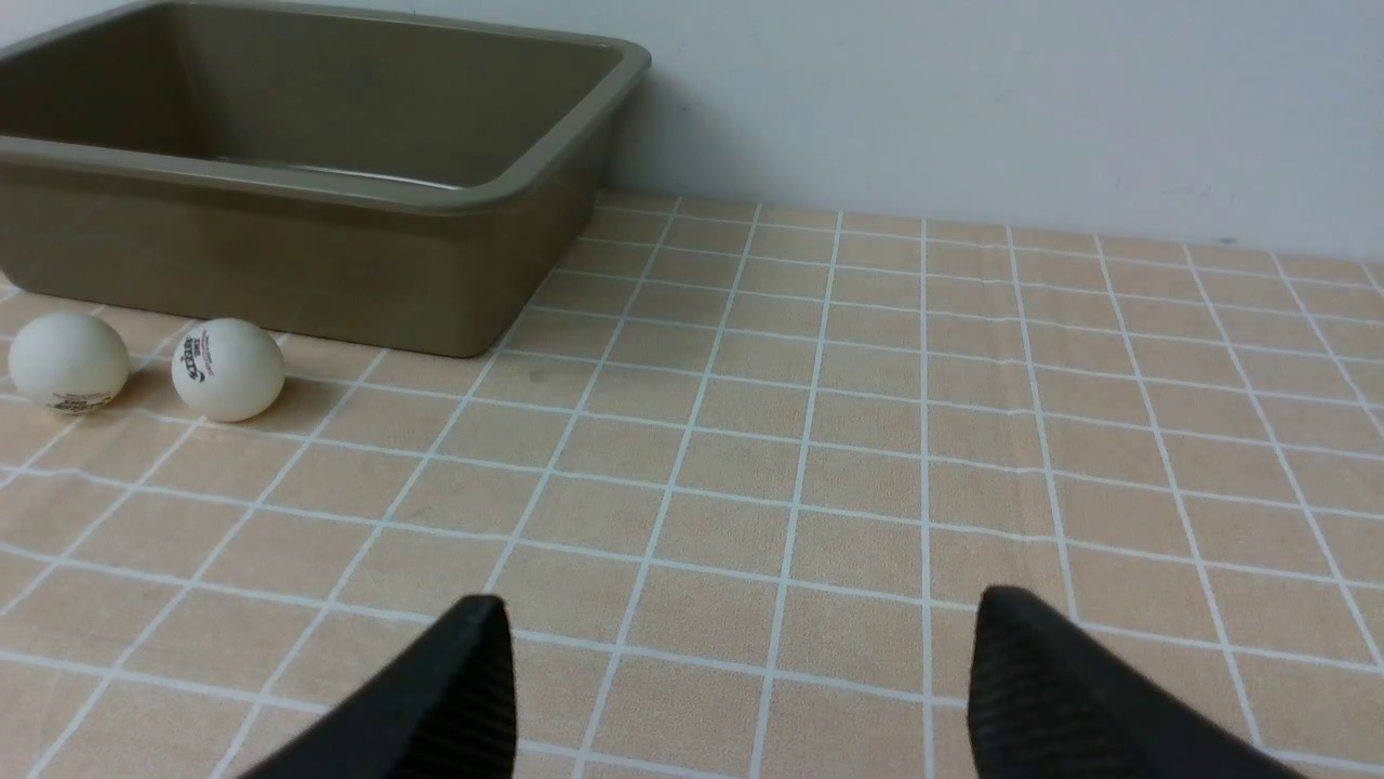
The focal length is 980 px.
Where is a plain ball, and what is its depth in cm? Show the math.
Location: (228, 360)
Opposite edges: (204, 416), (253, 324)
Span in the image = sqrt((253 - 204)^2 + (416 - 324)^2) = 104 px
Real span ≈ 4.0 cm
Distance = focal length * real span / span in the image = 980 * 4.0 / 104 = 37.7 cm
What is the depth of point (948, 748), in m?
0.28
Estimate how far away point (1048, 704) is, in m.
0.09
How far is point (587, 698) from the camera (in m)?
0.29
